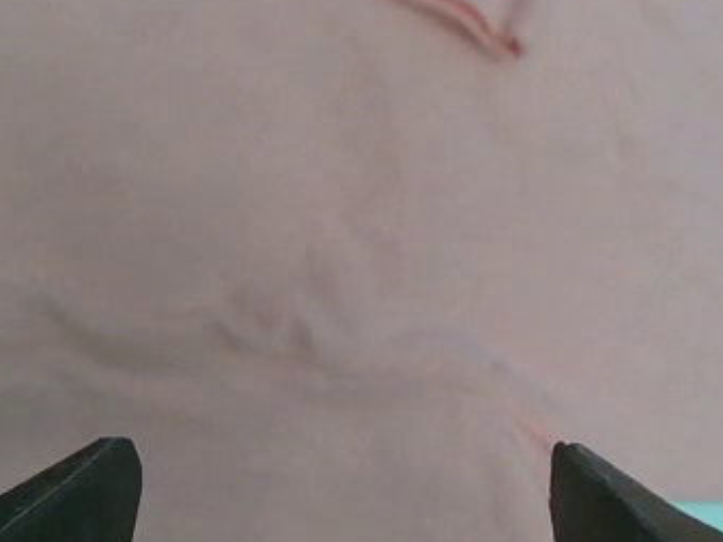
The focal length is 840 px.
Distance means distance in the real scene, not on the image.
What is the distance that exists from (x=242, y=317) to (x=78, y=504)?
4.70 inches

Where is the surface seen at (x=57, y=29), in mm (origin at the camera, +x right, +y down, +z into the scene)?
(-74, -59, 209)

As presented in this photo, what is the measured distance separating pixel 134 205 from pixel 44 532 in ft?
0.42

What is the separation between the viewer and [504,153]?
0.26 metres

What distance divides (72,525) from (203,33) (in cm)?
14.6

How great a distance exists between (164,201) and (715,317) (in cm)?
20.7

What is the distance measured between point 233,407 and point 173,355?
0.02 meters

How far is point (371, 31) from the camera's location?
242 mm

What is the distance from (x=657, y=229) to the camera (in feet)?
0.96

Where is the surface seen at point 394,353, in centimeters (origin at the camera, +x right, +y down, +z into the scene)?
(1.0, 2.5, 25.5)

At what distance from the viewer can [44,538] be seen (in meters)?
0.10

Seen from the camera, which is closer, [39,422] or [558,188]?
[39,422]

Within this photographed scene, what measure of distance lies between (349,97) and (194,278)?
0.07m

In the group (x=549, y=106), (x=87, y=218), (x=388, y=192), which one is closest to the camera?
(x=87, y=218)

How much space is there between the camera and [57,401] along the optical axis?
0.22 metres

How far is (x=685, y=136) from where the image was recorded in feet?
0.96

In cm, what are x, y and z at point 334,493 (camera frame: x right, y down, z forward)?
(-0.8, 6.7, 25.0)

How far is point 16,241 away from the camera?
20.9 centimetres

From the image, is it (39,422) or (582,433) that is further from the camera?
(582,433)

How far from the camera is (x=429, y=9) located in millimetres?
249

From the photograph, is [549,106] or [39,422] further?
[549,106]

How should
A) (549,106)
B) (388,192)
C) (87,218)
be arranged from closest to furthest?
1. (87,218)
2. (388,192)
3. (549,106)

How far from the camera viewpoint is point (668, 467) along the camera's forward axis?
1.007 ft
